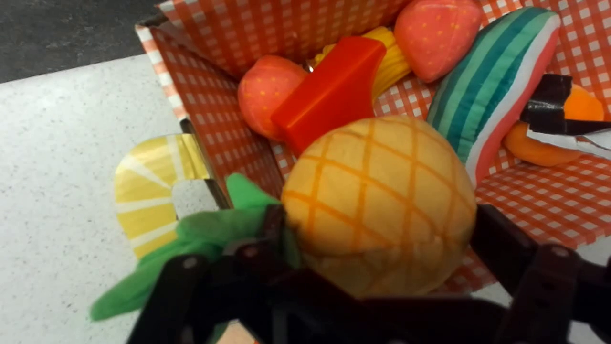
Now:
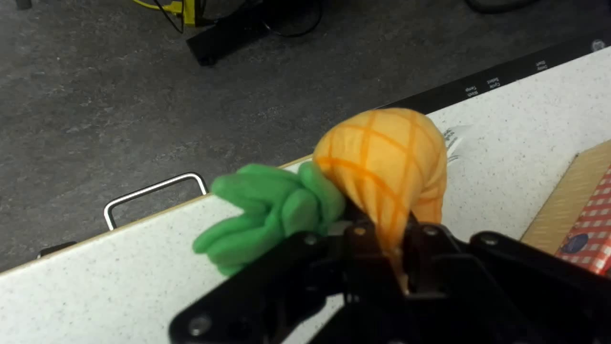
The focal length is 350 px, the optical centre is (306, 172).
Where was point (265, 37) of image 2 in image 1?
out of view
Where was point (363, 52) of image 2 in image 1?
out of view
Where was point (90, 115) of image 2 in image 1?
[70, 33]
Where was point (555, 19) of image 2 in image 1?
out of view
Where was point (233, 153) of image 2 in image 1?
hidden
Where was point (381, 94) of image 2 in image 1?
hidden
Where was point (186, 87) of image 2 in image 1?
hidden
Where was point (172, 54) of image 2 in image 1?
out of view
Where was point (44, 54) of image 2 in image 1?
out of view
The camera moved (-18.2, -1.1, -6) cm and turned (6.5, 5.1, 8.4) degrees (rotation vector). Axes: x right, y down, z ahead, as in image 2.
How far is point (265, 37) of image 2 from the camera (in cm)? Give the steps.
In image 1: out of view, so can't triangulate
Estimated depth ≈ 118.2 cm
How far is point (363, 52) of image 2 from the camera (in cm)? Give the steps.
In image 1: out of view, so can't triangulate
Estimated depth ≈ 124.6 cm
